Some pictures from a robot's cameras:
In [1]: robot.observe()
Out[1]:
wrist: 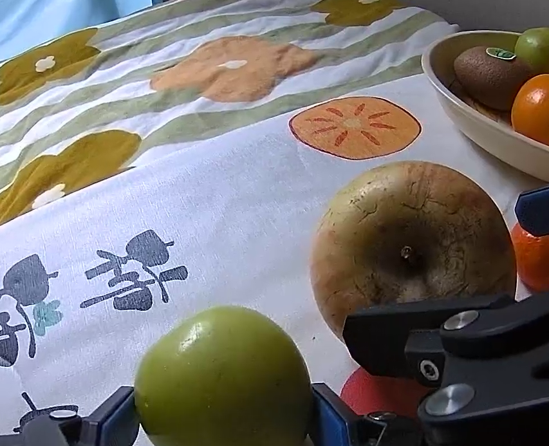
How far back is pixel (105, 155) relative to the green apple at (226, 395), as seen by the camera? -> Around 52.2 centimetres, I think.
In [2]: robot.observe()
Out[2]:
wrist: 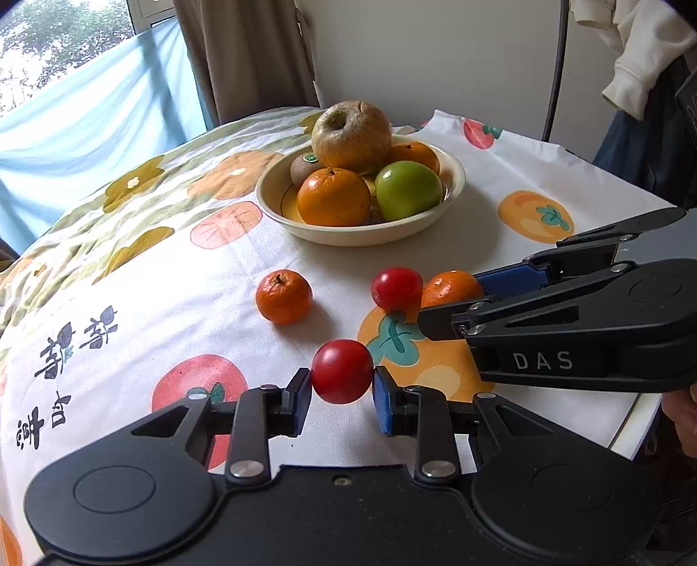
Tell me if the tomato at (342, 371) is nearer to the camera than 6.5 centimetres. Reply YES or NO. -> NO
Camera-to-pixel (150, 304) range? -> Maybe 26.1 centimetres.
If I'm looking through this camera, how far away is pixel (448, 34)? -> I'd say 66.7 centimetres.
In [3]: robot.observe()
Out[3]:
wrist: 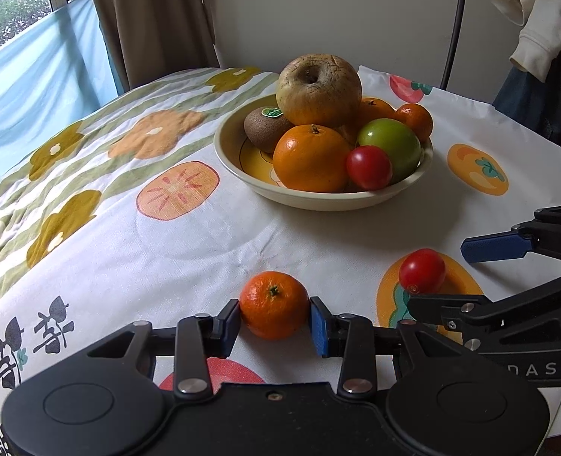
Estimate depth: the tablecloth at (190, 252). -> It's about 20.3 centimetres away.
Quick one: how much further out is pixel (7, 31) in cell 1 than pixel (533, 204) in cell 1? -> Approximately 105.9 centimetres.
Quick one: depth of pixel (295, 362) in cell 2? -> I'd estimate 20.7 centimetres.
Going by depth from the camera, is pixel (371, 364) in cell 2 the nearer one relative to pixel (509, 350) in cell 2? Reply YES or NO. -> NO
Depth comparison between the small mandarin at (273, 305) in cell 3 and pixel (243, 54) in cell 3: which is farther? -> Looks like pixel (243, 54) in cell 3.
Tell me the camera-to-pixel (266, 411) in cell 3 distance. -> Around 5.3 centimetres.
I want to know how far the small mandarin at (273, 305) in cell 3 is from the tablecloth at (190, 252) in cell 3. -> 9.7 centimetres or so.
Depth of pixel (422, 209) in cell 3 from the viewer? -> About 21.7 centimetres.
